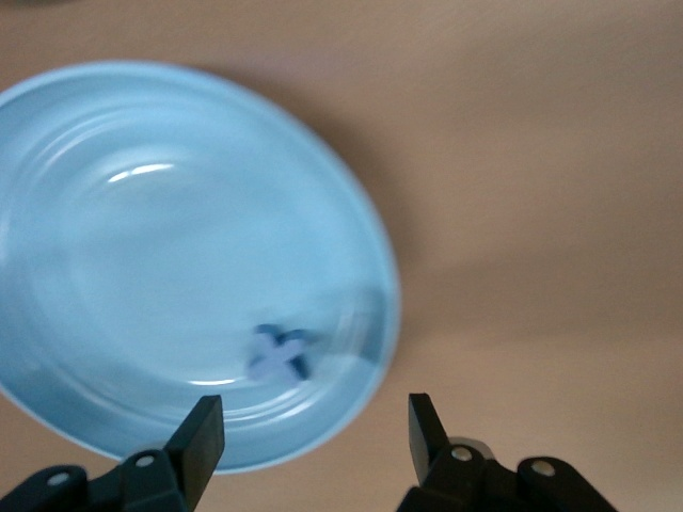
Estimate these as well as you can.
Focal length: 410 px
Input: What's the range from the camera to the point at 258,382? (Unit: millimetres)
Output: 211 millimetres.
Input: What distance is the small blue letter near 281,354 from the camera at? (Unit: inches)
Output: 7.8 inches.
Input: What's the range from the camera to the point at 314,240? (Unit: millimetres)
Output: 179 millimetres.
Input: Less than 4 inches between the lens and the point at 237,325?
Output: No.
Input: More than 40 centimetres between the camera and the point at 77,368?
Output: No.
